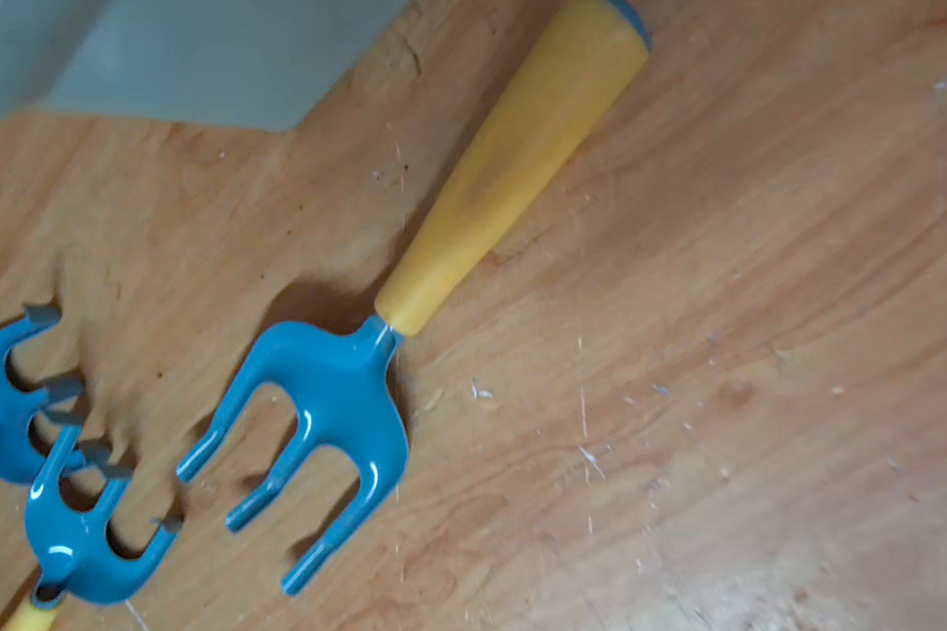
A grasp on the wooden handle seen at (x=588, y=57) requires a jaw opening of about 2 centimeters.
